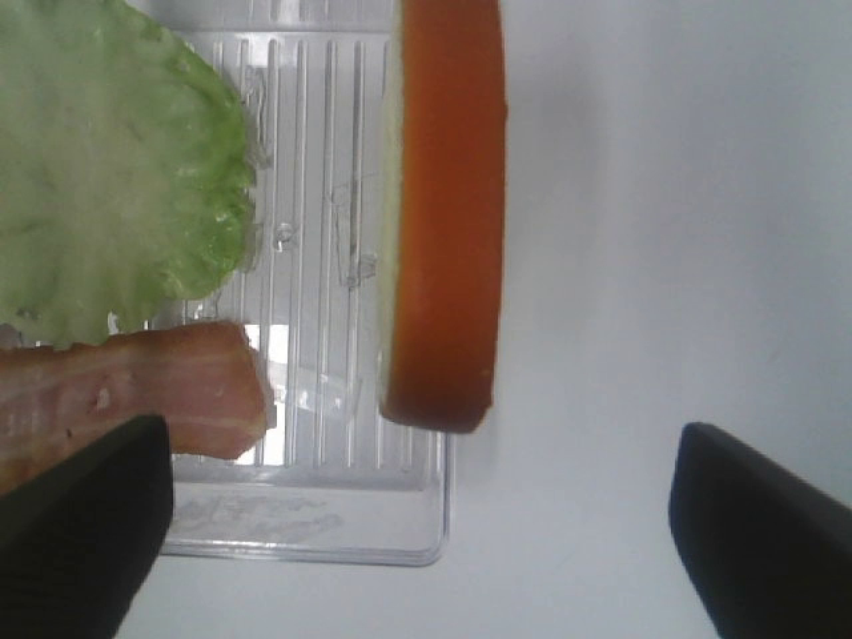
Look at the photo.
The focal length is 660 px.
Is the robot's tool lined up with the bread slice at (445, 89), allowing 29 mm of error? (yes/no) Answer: no
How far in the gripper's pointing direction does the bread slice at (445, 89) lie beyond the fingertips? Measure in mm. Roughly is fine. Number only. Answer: 13
